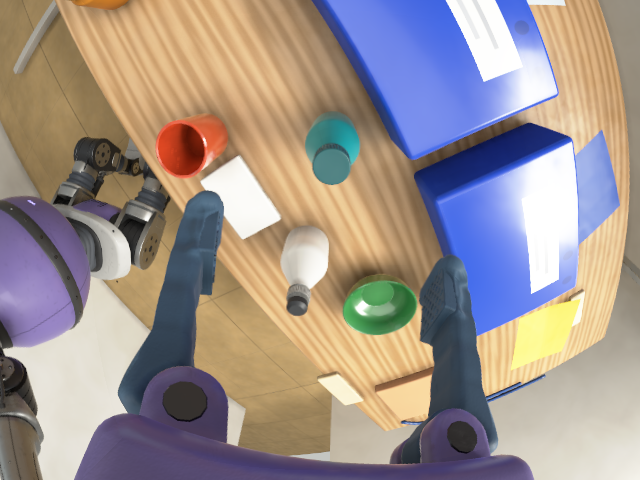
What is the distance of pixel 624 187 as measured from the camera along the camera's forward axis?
375 millimetres

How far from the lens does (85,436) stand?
1.00 m

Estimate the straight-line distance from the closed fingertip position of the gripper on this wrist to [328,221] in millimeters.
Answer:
326

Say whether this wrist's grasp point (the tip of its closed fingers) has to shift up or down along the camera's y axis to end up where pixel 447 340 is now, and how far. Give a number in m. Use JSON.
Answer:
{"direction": "down", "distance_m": 0.033}

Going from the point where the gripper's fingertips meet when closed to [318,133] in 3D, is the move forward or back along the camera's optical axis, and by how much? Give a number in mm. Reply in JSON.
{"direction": "forward", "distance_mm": 141}

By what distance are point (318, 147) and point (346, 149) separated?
2.6 centimetres

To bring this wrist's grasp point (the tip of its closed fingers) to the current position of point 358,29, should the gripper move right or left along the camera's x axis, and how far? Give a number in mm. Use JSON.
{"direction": "right", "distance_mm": 32}

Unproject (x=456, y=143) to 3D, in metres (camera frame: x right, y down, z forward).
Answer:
(0.200, -0.142, 0.383)

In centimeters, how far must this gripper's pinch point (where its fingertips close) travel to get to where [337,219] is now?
32.5

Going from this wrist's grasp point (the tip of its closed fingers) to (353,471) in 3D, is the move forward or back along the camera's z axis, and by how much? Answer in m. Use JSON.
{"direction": "back", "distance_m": 0.099}

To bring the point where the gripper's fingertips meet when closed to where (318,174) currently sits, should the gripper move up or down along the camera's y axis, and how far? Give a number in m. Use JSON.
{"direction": "up", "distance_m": 0.058}

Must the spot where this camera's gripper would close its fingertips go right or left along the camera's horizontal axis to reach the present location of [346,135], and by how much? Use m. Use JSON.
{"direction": "right", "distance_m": 0.021}

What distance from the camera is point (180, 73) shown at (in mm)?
347

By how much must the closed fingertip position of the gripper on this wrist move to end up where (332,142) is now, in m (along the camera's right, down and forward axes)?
(0.007, -0.092, 0.121)

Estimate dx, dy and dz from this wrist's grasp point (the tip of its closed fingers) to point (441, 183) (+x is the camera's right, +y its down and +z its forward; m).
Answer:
(0.146, -0.074, 0.202)

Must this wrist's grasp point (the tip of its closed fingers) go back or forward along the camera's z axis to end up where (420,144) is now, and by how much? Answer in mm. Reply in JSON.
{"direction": "forward", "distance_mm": 150}

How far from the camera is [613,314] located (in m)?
1.15

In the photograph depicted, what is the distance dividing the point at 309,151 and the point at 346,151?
0.190ft

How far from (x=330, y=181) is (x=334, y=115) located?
0.13 m

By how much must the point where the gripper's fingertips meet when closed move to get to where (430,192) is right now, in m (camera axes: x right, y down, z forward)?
(0.130, -0.062, 0.201)
